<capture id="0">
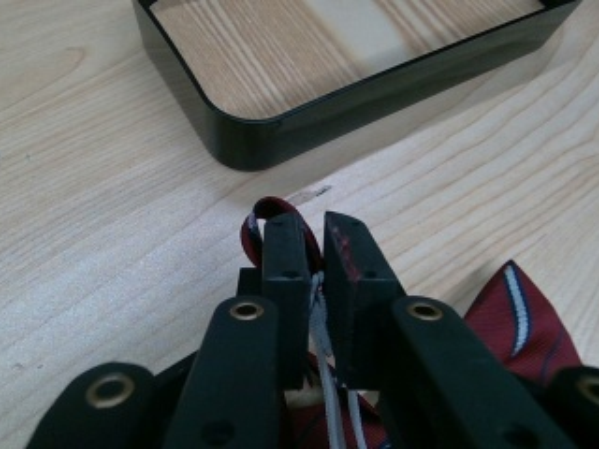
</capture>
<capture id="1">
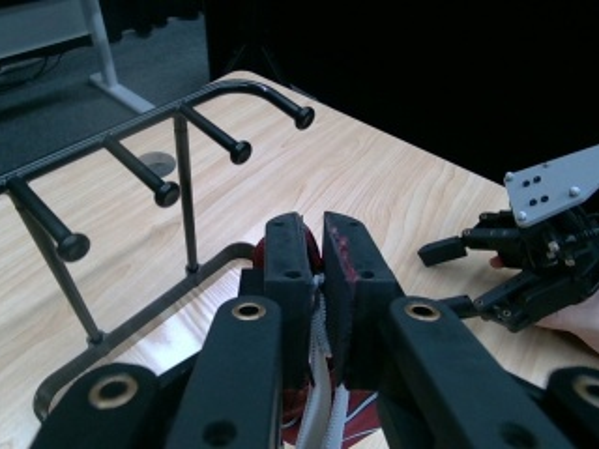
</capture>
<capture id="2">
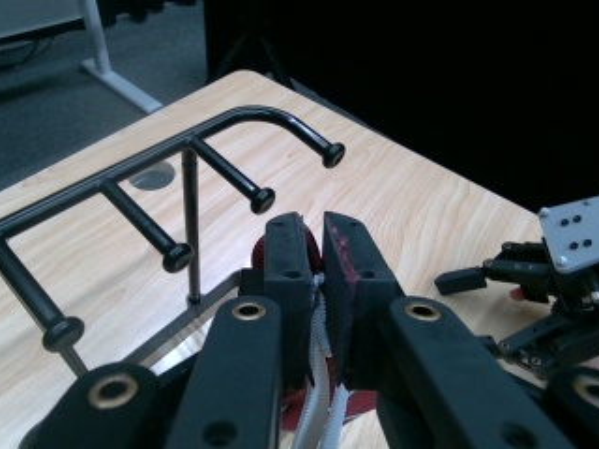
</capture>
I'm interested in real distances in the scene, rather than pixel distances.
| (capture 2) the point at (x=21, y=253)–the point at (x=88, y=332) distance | 10.5 cm. |
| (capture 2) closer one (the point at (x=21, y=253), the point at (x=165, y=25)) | The point at (x=21, y=253). |
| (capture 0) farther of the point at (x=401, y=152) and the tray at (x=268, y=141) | The point at (x=401, y=152). |
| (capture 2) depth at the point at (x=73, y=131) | 141.7 cm. |
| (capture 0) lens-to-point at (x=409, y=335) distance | 6.3 cm. |
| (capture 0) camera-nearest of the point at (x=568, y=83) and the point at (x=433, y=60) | The point at (x=433, y=60). |
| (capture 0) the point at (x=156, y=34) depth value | 14.9 cm. |
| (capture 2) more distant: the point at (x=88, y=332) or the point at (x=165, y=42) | The point at (x=165, y=42). |
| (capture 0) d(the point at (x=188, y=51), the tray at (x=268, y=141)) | 6.3 cm. |
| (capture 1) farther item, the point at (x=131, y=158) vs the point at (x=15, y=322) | The point at (x=15, y=322). |
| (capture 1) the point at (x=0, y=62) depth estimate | 170.0 cm. |
